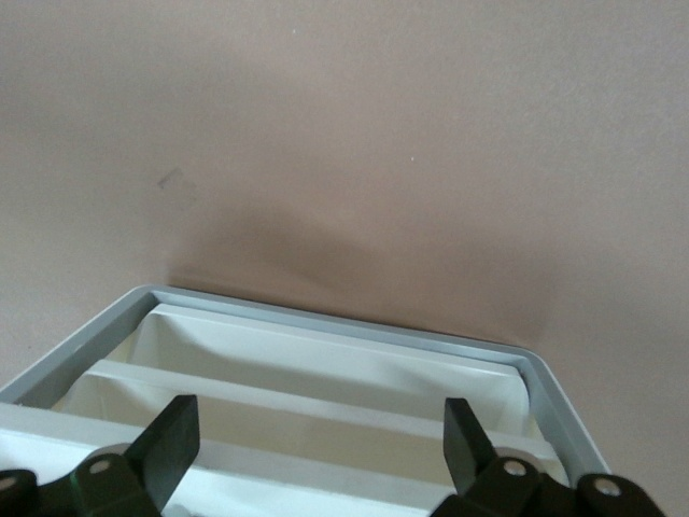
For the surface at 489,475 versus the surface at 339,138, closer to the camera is the surface at 489,475.
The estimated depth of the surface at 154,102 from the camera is 10 inches.
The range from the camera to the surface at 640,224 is 10 inches.
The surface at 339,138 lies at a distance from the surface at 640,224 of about 7 inches.
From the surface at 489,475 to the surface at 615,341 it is 9 inches.
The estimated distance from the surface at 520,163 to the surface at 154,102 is 9 inches.
